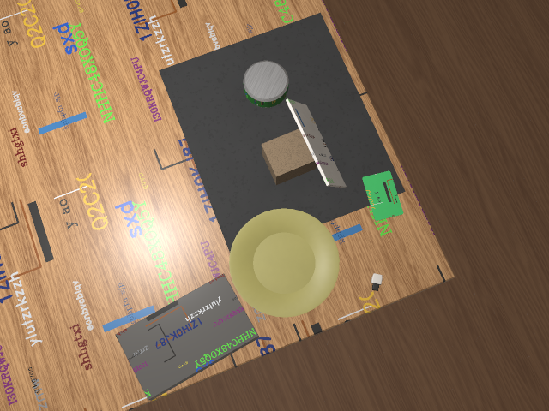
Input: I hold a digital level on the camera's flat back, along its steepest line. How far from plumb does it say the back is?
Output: Around 74 degrees.
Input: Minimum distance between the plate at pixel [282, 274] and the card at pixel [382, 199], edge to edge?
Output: Around 87 mm.
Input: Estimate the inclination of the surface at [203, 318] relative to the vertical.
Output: Around 90 degrees.
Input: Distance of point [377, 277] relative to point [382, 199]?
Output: Around 146 mm.
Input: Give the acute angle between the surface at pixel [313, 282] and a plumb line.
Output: Around 70 degrees.
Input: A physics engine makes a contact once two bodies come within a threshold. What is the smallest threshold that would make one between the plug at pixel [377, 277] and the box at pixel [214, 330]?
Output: Around 213 mm.
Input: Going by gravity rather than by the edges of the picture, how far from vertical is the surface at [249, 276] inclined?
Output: Around 71 degrees.
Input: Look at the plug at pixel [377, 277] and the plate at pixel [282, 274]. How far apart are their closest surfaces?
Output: Around 60 mm.
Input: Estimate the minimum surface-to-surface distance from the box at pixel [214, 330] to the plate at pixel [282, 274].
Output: Around 5 mm.
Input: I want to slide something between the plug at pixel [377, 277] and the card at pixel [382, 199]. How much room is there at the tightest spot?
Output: Around 98 mm.
